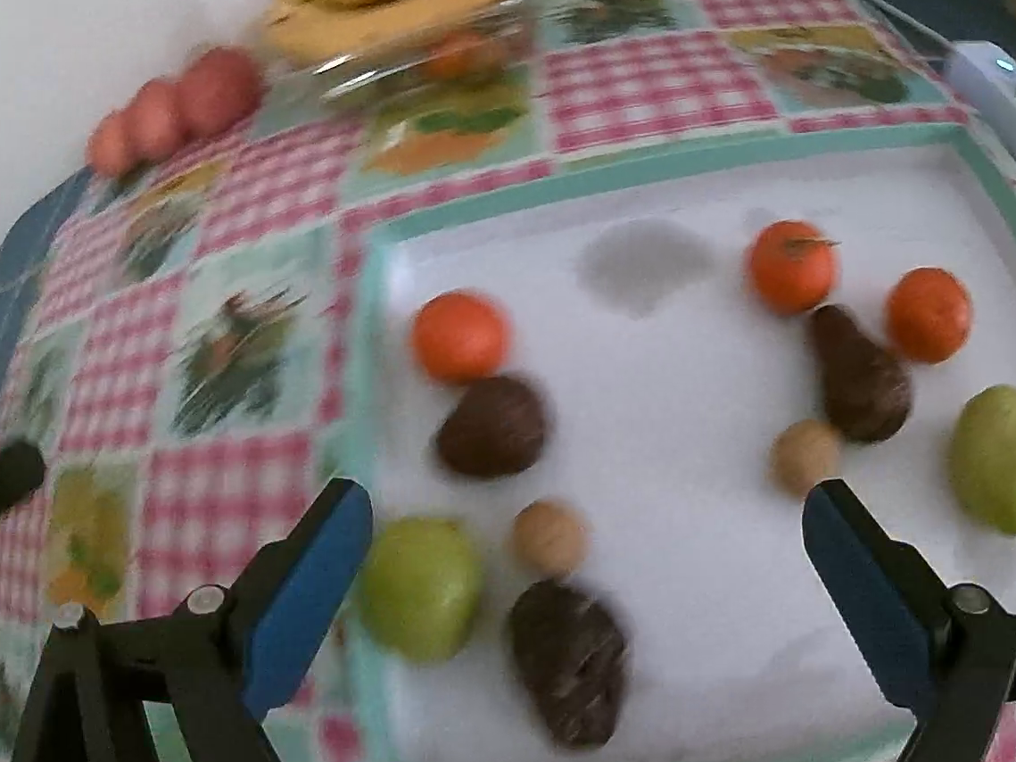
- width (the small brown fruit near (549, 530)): 1.0 inches
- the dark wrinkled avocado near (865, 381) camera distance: 6.2 inches
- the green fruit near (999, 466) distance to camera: 5.3 inches
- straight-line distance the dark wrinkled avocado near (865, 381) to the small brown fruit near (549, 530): 4.4 inches
